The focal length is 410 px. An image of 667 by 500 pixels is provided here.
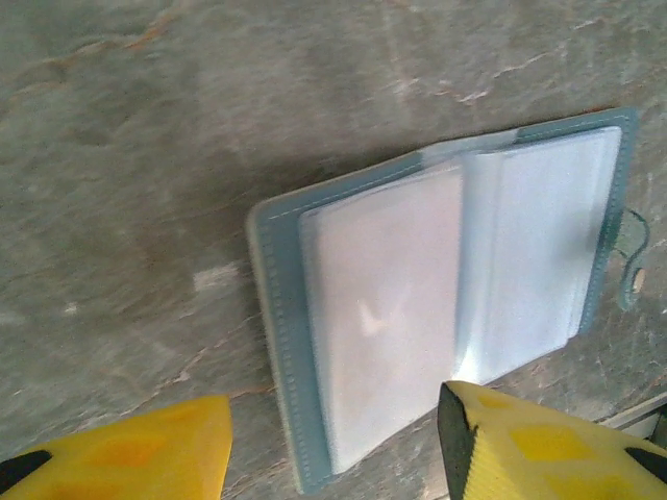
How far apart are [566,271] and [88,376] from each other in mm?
176

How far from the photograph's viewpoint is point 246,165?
109 millimetres

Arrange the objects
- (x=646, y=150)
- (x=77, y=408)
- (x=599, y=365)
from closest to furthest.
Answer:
(x=77, y=408) → (x=646, y=150) → (x=599, y=365)

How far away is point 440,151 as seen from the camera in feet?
0.415

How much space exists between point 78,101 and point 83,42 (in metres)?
0.012

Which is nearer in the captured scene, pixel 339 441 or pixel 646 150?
pixel 339 441

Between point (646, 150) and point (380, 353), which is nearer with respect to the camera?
point (380, 353)

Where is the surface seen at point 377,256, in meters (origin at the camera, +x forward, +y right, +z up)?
(0.115, 0.014, -0.002)

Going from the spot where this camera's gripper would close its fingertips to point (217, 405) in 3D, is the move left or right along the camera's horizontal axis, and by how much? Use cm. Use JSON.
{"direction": "left", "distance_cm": 2.4}

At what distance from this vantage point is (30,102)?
8.6cm

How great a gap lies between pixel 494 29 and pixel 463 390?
10.6 centimetres

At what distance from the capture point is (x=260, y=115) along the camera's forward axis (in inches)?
4.15

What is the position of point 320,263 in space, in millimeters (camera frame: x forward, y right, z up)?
(110, -2, -3)

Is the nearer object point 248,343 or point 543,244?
point 248,343

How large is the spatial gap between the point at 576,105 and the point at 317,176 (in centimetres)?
10.3

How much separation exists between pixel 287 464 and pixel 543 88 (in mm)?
167

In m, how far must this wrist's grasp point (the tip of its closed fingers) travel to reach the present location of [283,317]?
0.031

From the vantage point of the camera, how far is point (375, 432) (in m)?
0.142

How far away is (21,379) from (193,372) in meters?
0.044

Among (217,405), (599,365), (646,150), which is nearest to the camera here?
(217,405)

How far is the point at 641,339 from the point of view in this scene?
239 millimetres

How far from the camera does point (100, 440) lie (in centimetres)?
7.0

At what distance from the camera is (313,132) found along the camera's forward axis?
0.113 metres

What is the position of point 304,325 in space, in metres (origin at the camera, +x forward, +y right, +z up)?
(0.119, -0.007, -0.022)

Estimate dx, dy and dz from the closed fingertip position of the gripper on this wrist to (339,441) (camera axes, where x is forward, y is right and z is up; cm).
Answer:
(3.9, 0.2, -2.7)

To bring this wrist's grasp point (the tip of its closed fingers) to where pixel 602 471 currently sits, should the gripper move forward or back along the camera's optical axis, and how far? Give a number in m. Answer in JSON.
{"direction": "back", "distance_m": 0.036}

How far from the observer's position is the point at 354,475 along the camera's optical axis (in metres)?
0.180
